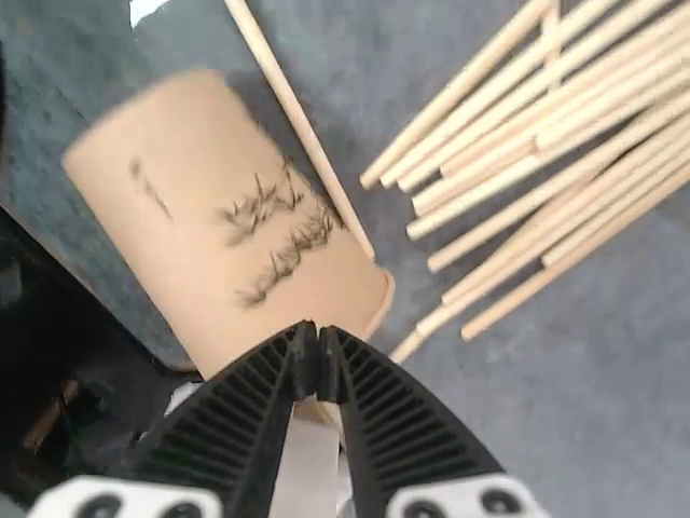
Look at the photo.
Query: Please tell me the depth of the spot at pixel (524, 334) as seen from the camera. Use millimeters. Answer in JSON.
Result: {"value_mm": 222}
Query: In this picture, how far from the camera is the spot at pixel (27, 261) (millimeters)? Answer in JSON.
Result: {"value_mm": 206}
Query: What distance is the spot at pixel (284, 373) from the camera at (millimeters)? Answer in JSON.
Result: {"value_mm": 110}
Query: Find the depth of the spot at pixel (444, 152). Use millimeters. Answer in JSON.
Result: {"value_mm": 175}
Query: depth from camera for the spot at pixel (177, 142)
Use millimeters. Answer in JSON.
Result: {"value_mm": 136}
